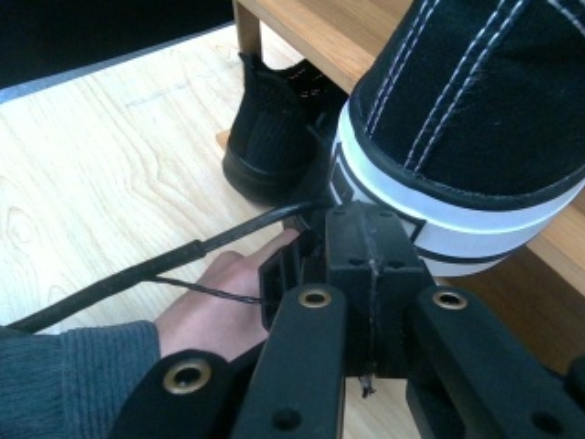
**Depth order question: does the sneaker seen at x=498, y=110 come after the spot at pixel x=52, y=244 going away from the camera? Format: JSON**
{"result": false}

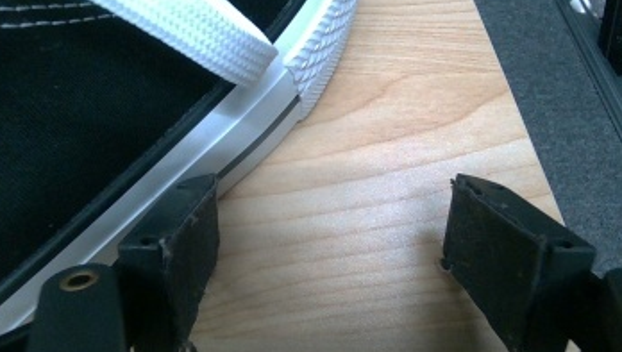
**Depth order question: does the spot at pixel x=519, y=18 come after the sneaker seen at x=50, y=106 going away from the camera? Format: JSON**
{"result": true}

